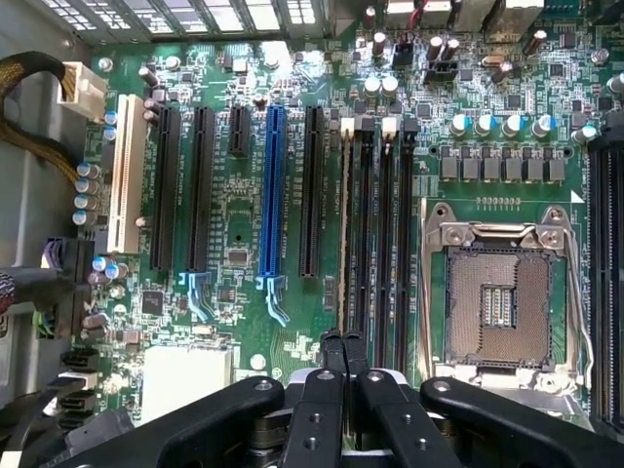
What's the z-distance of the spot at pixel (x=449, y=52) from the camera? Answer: The spot at pixel (x=449, y=52) lies at roughly 7.7 inches from the camera.
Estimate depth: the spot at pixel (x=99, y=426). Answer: The depth of the spot at pixel (x=99, y=426) is 6.4 inches.
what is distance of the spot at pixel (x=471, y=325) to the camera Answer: From the look of it, the spot at pixel (x=471, y=325) is 7.5 inches from the camera.
